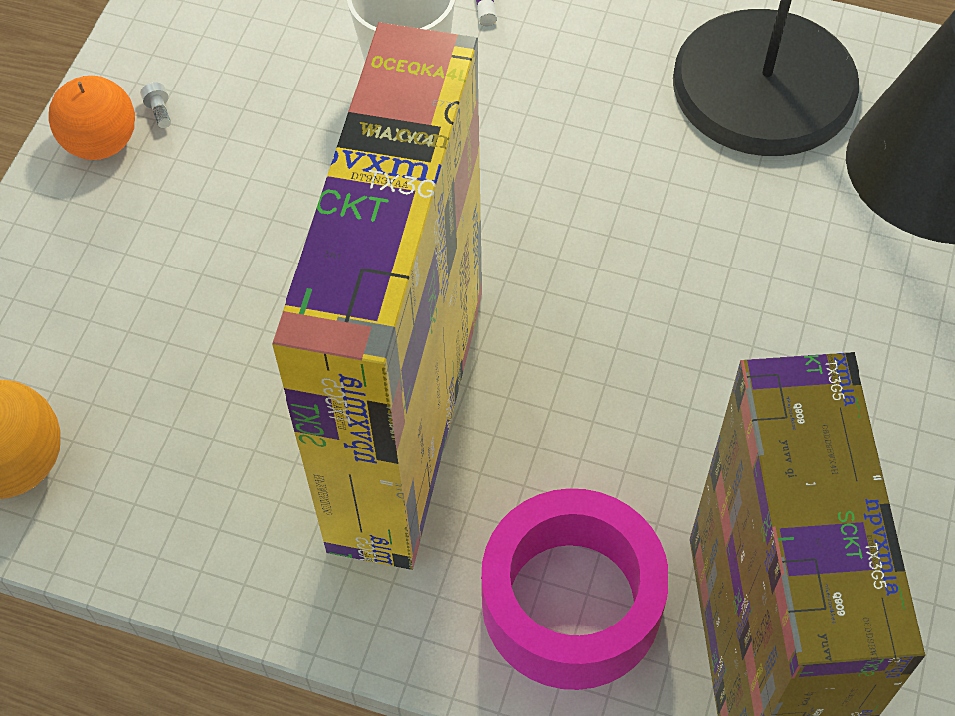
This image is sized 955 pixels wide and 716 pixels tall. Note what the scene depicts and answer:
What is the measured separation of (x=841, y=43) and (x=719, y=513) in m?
0.460

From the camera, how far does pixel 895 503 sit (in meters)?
0.933

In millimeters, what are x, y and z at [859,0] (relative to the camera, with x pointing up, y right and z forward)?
(525, 560, 2159)

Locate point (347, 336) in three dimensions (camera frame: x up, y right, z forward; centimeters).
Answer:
(1.0, -6.2, 69.9)

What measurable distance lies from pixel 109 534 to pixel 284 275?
21.8 centimetres

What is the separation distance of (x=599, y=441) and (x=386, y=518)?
17.4 cm

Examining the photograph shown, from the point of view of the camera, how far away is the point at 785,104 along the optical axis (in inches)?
42.29

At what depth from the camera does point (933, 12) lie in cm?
214.5

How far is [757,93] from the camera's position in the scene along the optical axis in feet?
3.543

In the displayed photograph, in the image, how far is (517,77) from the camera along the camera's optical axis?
1.114 metres

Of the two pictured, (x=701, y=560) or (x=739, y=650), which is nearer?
(x=739, y=650)

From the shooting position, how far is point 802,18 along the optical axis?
1.116 meters

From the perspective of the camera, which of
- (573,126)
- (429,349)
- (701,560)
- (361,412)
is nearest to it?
(361,412)

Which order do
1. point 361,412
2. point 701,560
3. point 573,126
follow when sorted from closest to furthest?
point 361,412 < point 701,560 < point 573,126

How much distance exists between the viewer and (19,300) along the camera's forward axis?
101.9 centimetres

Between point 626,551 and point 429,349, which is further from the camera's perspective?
point 626,551

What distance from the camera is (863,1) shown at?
7.079ft

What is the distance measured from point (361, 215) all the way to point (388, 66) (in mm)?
98

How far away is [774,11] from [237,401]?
0.505 metres

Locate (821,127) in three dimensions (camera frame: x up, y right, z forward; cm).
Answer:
(16.7, 24.9, 106.3)

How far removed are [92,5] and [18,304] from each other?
127.9cm

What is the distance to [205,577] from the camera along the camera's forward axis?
915mm

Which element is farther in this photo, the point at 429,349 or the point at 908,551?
the point at 908,551
